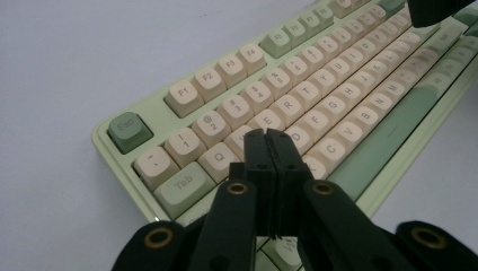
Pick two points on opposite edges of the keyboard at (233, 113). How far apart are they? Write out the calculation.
True size ~ 24.4 cm
Edge pixels: (103, 121), (456, 102)
Size in pixels = sqrt((456 - 103)**2 + (121 - 102)**2) = 354 px
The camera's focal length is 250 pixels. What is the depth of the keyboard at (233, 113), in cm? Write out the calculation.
Distance = focal length * true size / size in pixels = 250 * 24.4 / 354 = 17.2 cm
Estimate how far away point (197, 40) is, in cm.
23.6
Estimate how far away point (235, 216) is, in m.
0.058
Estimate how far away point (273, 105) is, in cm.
15.6
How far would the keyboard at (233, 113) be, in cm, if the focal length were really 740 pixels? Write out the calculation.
Distance = focal length * true size / size in pixels = 740 * 24.4 / 354 = 51.0 cm
